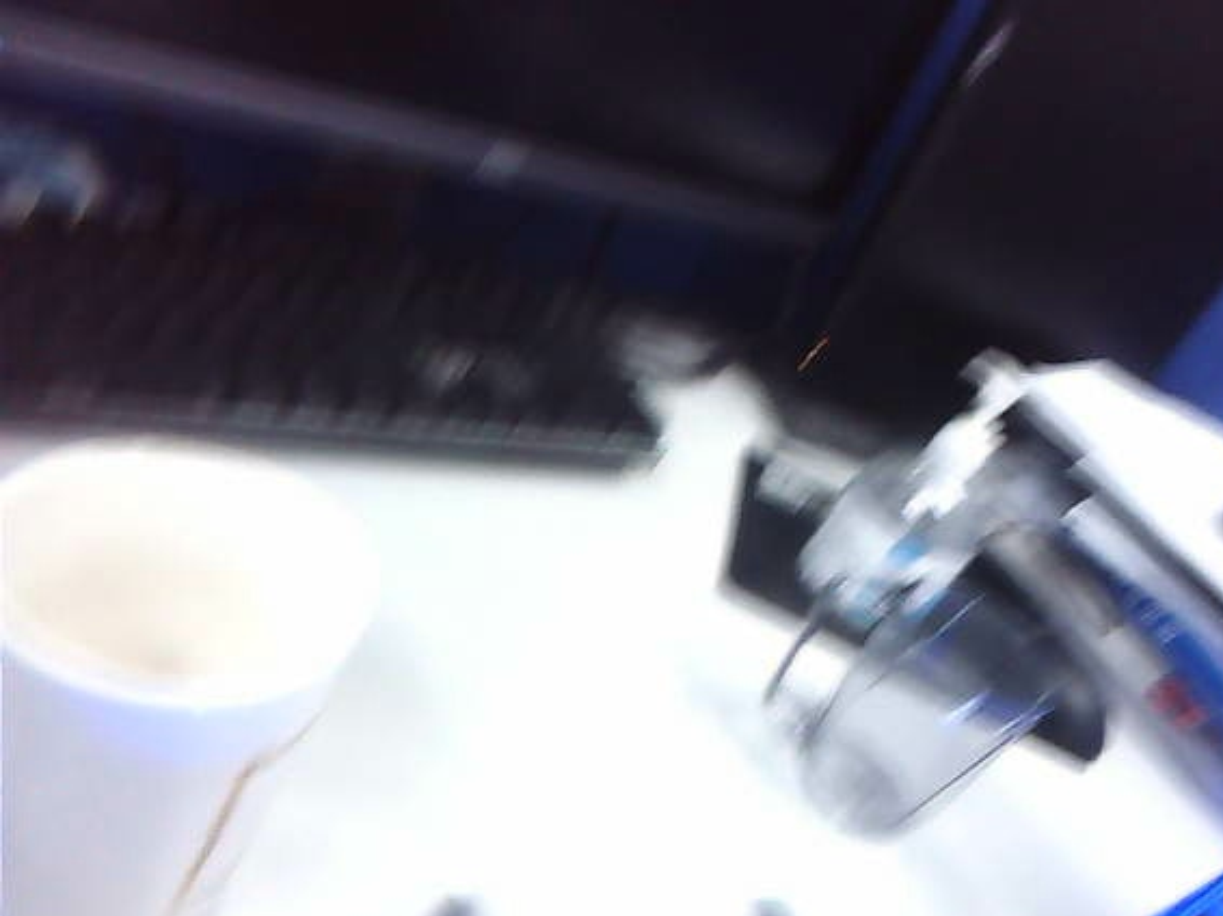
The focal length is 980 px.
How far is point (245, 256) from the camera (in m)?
0.507
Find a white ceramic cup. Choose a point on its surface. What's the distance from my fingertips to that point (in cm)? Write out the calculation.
Where the fingertips would meet: at (613, 914), depth ~ 9.5 cm
White ceramic cup: at (150, 694), depth ~ 19.7 cm
Forward = object depth - fingertip depth = 19.7 - 9.5 = 10.2 cm
Right of the fingertips ~ -10.3 cm
Down from the fingertips ~ -0.3 cm
Straight-line distance = sqrt(forward**2 + right**2 + down**2) = sqrt(10.2**2 + (-10.3)**2 + (-0.3)**2) = 14.5 cm
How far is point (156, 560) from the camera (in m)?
0.263
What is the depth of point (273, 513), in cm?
26.4
